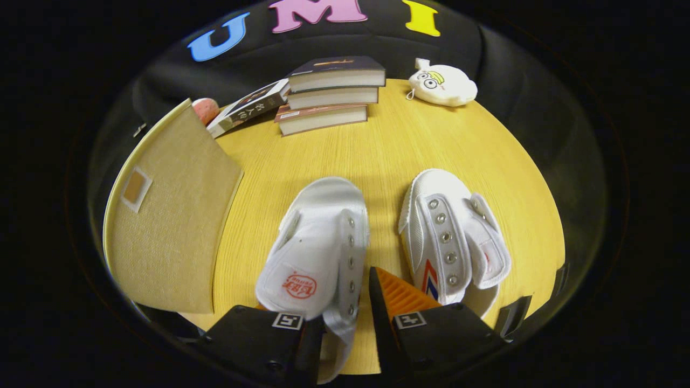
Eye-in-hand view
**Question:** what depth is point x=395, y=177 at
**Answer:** 225 mm

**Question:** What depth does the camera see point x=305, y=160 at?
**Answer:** 261 mm

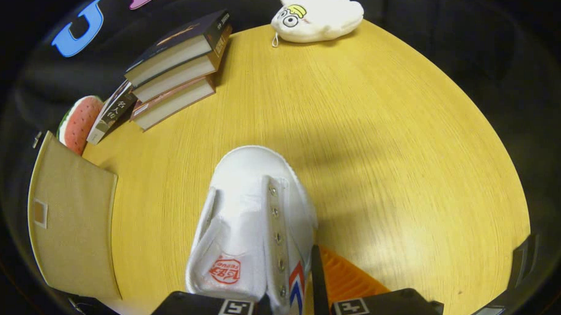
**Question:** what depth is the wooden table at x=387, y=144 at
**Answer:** 185 mm

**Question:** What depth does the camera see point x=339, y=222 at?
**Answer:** 163 mm

